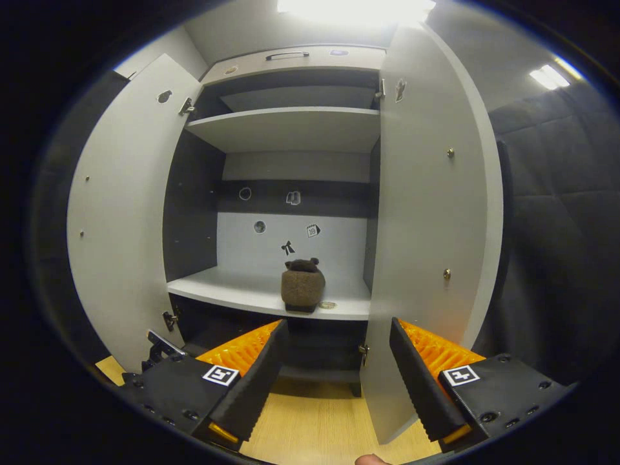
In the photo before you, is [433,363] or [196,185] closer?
[433,363]

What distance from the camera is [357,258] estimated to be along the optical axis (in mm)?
601

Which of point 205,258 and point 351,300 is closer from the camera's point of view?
point 351,300

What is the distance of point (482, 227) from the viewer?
3.47 inches

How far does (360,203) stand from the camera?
1.954ft

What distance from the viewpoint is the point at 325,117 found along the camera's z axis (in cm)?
39.9

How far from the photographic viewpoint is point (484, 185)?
8.5 cm

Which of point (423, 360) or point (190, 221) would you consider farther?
point (190, 221)

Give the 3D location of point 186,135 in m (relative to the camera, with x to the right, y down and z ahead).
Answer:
(-0.335, -0.285, 0.415)

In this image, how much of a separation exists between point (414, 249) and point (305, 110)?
1.283ft

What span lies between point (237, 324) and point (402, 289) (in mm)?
548

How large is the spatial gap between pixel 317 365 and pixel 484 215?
0.476 m

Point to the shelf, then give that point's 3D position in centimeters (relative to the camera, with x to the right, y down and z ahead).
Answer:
(249, 294), at (-13.3, 14.7, 41.3)

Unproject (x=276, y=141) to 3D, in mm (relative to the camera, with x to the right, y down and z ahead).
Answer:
(-106, -296, 543)

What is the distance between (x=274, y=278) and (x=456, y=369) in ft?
1.814

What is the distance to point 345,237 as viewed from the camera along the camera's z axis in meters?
0.603

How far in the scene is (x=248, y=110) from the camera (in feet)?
1.874

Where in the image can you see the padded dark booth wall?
(572, 213)

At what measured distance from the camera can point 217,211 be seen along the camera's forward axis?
64.0 centimetres
